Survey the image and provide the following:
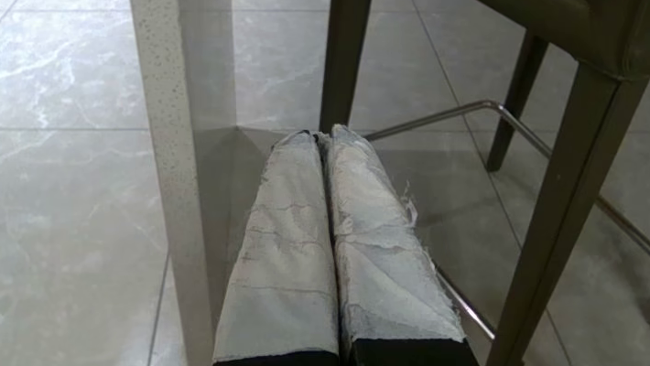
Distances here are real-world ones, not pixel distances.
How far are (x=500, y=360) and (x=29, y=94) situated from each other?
118.5cm

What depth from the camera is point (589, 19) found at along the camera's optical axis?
1.579 feet

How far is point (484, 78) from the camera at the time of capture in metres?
1.523

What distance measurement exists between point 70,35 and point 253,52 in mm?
522

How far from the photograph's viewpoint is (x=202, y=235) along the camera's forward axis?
0.662 meters

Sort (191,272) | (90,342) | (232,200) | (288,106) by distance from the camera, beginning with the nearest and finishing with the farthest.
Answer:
1. (191,272)
2. (90,342)
3. (232,200)
4. (288,106)

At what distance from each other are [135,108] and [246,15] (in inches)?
21.52

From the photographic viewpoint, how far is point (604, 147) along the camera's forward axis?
0.524m

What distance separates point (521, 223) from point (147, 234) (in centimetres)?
67.6

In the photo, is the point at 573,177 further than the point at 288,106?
No

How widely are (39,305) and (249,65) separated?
83.3 centimetres

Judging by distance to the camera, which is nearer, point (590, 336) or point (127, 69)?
point (590, 336)

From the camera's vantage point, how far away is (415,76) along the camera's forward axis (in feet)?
4.974

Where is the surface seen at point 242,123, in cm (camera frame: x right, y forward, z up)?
(-18.9, 132.6, 13.5)

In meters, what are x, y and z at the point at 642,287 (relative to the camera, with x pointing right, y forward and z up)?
(0.515, 1.024, -0.172)

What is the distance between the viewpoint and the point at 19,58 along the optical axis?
4.891 ft

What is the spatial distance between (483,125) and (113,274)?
0.857 metres

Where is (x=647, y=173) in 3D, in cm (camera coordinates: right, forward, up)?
(64.7, 126.5, 2.0)

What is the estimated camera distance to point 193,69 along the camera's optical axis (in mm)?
568

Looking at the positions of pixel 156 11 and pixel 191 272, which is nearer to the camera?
pixel 156 11

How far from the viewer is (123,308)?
906 millimetres

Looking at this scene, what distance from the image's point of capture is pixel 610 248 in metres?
1.090

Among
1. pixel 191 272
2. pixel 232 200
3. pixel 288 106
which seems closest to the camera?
pixel 191 272
